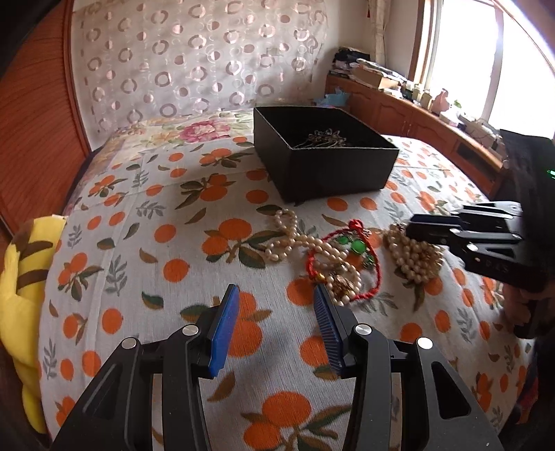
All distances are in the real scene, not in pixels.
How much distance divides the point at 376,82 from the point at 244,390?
1957 millimetres

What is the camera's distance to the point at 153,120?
40.45 inches

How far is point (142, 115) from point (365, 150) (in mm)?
2115

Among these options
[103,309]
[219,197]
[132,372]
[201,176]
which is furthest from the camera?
[201,176]

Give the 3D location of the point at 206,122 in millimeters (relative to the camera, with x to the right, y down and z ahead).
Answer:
(-396, -630, 1020)

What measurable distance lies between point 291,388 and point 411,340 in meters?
0.09

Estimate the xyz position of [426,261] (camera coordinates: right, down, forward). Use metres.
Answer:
(0.131, 0.022, 0.154)

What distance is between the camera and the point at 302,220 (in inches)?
7.35

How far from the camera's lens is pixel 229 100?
169.8 cm

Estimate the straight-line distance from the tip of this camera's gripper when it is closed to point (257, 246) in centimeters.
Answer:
4.7

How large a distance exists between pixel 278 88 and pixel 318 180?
2069 millimetres

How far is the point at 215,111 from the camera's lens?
1.73 metres

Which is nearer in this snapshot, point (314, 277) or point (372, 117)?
point (314, 277)

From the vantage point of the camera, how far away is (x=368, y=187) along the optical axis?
21.7 cm

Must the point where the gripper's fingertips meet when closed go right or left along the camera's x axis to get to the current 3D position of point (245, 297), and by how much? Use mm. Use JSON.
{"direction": "left", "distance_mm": 21}

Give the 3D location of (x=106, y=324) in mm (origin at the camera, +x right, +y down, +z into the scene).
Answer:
(-126, 65, 110)

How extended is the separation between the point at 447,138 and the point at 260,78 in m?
1.66

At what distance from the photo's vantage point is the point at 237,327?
0.12 metres

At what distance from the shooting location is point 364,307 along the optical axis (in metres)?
0.14

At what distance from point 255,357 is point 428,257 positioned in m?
0.16

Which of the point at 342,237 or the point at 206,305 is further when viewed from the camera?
the point at 342,237

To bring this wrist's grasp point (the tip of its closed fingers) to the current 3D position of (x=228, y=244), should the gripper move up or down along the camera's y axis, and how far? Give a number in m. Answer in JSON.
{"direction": "up", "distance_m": 0.028}

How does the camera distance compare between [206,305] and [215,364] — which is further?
[206,305]

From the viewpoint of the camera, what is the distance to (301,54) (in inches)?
58.77

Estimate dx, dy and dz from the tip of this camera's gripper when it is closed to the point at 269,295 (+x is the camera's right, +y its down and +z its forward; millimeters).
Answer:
(-5, 5, 10)

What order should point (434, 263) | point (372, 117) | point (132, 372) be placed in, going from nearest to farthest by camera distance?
point (132, 372)
point (434, 263)
point (372, 117)

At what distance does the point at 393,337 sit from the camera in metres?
0.12
